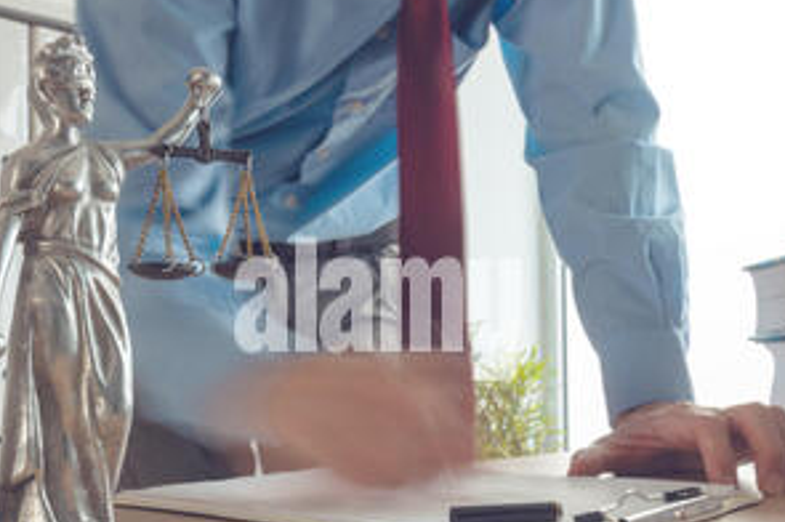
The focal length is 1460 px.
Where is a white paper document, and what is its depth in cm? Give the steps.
Position in the image: (437, 502)
Opposite edges: (118, 502), (757, 502)
Size in pixels = 757 - 118 = 639 px
True size ≈ 36.9 cm
Depth = focal length * true size / size in pixels = 1460 * 36.9 / 639 = 84.3 cm
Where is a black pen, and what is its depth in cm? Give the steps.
Position in the image: (504, 515)
Opposite edges: (451, 518), (560, 512)
Size in pixels = sqrt((560 - 451)^2 + (518 - 512)^2) = 109 px
True size ≈ 5.6 cm
Depth = focal length * true size / size in pixels = 1460 * 5.6 / 109 = 75.0 cm
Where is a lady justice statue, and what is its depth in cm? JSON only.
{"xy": [54, 339], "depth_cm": 56.3}
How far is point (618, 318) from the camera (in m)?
1.219
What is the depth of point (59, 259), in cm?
56.8
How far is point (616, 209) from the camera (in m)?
1.250
